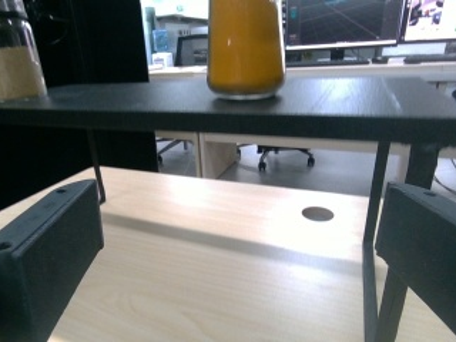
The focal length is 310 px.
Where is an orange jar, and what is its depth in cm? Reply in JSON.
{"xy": [245, 60], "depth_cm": 23.5}
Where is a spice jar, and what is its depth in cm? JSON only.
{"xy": [0, 27], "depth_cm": 31.3}
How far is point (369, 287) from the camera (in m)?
0.29
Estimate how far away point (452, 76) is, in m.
1.28
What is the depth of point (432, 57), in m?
1.46
